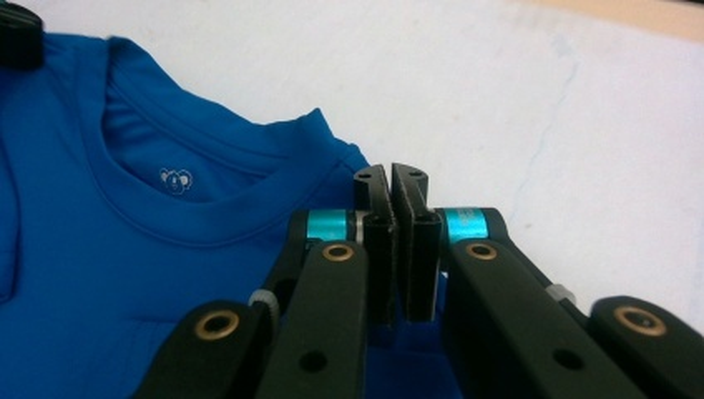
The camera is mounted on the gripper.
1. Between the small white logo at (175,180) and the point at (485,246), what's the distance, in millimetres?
146 millimetres
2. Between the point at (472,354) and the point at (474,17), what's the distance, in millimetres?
240 millimetres
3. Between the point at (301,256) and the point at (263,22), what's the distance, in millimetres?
235 millimetres
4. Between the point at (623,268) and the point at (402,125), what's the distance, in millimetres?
118 millimetres
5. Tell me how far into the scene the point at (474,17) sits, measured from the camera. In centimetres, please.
24.2 centimetres
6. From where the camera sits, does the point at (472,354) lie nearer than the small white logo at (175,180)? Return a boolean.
True
